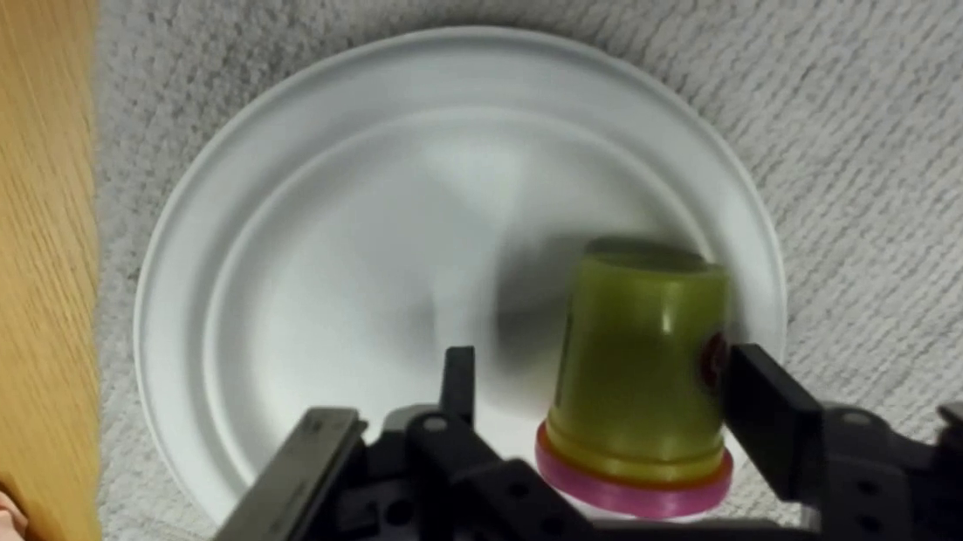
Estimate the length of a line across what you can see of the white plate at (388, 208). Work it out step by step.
Actual size: about 16.0 cm
Edges: (135, 313), (755, 190)
Size in the image = sqrt((755 - 135)^2 + (313 - 190)^2) = 632 px
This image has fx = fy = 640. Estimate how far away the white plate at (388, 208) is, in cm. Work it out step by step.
Depth = focal length * actual size / size in the image = 640 * 16.0 / 632 = 16.2 cm
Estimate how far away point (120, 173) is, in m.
0.16
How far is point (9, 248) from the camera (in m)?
0.32
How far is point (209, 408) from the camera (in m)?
0.17
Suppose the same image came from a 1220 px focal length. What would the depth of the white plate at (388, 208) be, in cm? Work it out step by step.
Depth = focal length * actual size / size in the image = 1220 * 16.0 / 632 = 30.9 cm
